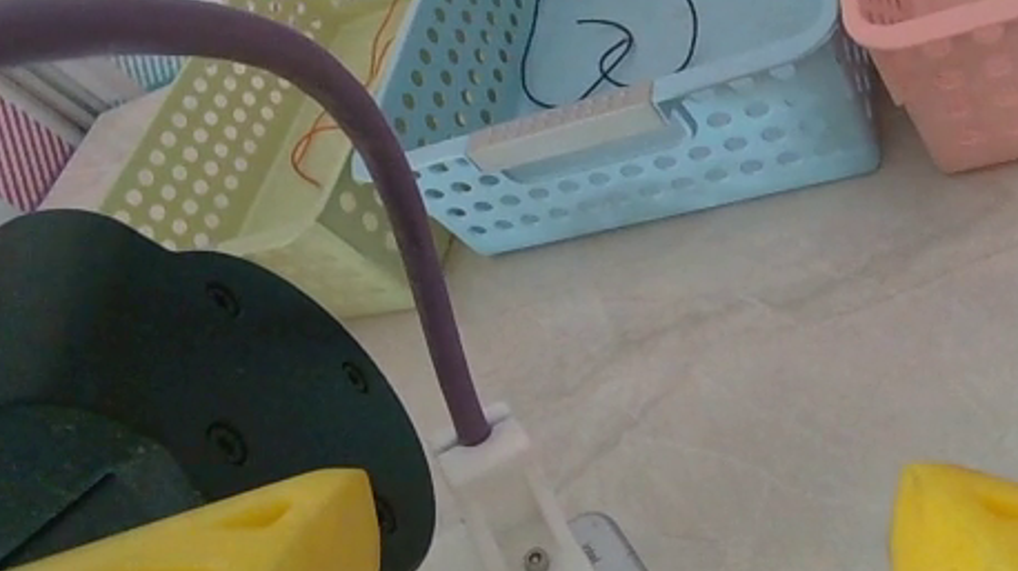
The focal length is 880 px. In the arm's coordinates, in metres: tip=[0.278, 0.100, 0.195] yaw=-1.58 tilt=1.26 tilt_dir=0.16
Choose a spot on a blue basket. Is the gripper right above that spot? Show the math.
Blue basket: at (767, 114)
Where the gripper would land: below the image
Gap right in the image ~ -0.010 m
Gap up in the image ~ 0.192 m
Image right, in the arm's axes = (cos(yaw), sin(yaw)) = (cos(-1.58), sin(-1.58)) = (-0.009, -1.000)
Image up, in the arm's axes = (-sin(yaw), cos(yaw)) = (1.000, -0.009)
Move = gap right * image right + gap up * image up = -0.010 * (-0.009, -1.000) + 0.192 * (1.000, -0.009) = (0.192, 0.008) m
New position = tip + move = (0.278, 0.100) + (0.192, 0.008) = (0.470, 0.108) m
Distance to move = sqrt(0.192**2 + 0.008**2) = 0.192 m
Lined up (within 0.02 m)? 0.192 >= 0.02, so no
